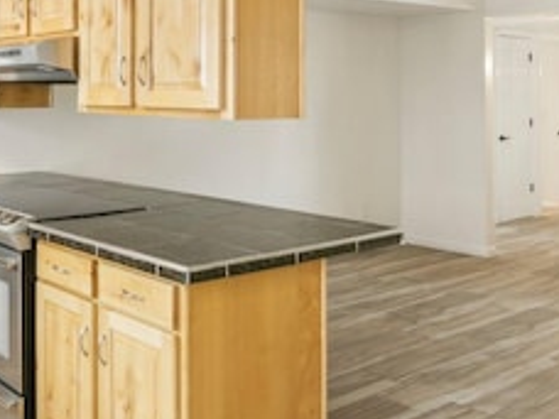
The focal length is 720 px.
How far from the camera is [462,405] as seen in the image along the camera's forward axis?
3830 millimetres

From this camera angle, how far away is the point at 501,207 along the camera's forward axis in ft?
28.9

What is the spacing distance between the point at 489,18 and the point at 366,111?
4.24 feet

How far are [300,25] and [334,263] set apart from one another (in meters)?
4.19

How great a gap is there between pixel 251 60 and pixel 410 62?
17.1 ft

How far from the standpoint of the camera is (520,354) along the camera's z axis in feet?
15.2

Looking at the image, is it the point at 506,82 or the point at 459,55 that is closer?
the point at 459,55

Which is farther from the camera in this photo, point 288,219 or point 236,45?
point 288,219

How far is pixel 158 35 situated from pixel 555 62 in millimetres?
8021

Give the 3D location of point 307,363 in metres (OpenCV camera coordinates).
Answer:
(0.06, 0.50, 2.63)

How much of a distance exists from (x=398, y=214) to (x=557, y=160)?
3310 millimetres

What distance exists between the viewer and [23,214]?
2.80 meters

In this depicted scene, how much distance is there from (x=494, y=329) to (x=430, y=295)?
2.40 feet

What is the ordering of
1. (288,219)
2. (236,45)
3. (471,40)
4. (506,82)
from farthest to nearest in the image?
(506,82) → (471,40) → (288,219) → (236,45)

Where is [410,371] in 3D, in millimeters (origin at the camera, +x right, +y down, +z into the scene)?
(610, 796, 4209)

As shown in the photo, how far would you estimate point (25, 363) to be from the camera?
9.14 ft

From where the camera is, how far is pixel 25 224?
2686 millimetres

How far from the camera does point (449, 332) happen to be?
4.92 metres

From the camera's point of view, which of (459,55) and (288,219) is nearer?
(288,219)

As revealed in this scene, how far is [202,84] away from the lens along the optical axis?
7.60 ft

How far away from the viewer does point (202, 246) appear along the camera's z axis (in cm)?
242

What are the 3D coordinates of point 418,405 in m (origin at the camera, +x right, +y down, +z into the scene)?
(0.57, 0.86, 3.78)

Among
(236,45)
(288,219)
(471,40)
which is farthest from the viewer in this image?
(471,40)
